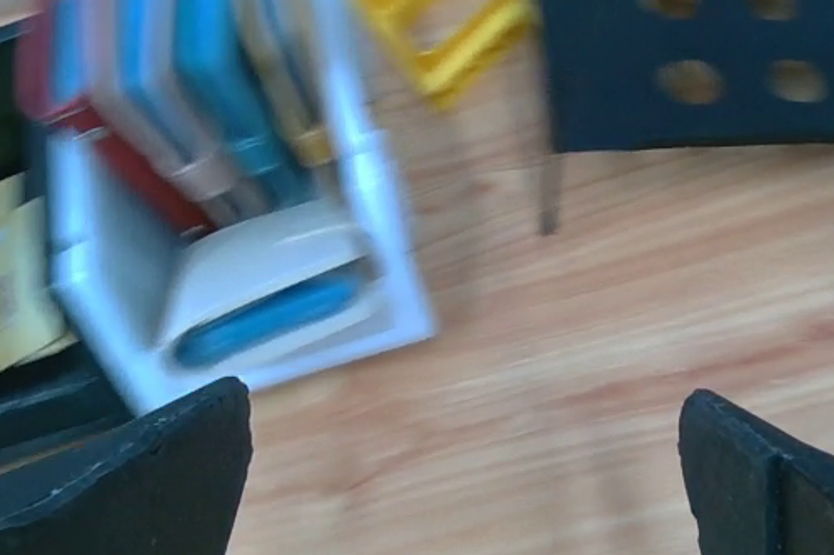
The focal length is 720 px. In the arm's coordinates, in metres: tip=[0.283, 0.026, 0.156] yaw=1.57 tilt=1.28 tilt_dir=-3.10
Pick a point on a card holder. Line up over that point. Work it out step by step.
Card holder: pixel (216, 77)
Spot straight below the gripper: (534, 499)
Offset right in the picture ≈ -0.100 m
Offset up in the picture ≈ 0.137 m
Picture right, in the arm's axes = (cos(yaw), sin(yaw)) = (cos(1.57), sin(1.57)) = (0.001, 1.000)
Picture up, in the arm's axes = (-sin(yaw), cos(yaw)) = (-1.000, 0.001)
Move = offset right × picture right + offset up × picture up = -0.100 × (0.001, 1.000) + 0.137 × (-1.000, 0.001) = (-0.137, -0.100) m
New position = tip + move = (0.283, 0.026) + (-0.137, -0.100) = (0.146, -0.074) m
Distance to move = √((-0.137)² + (-0.100)²) = 0.170 m
Lined up to begin with (within 0.02 m)? 0.170 ≥ 0.02, so no
